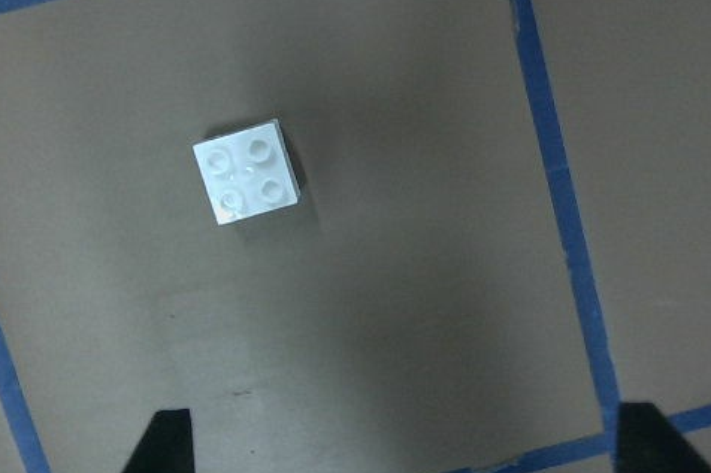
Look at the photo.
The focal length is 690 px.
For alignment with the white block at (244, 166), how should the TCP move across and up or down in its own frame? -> 5.2cm to the left, 4.8cm up
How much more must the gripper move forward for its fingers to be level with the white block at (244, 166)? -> 10.6cm
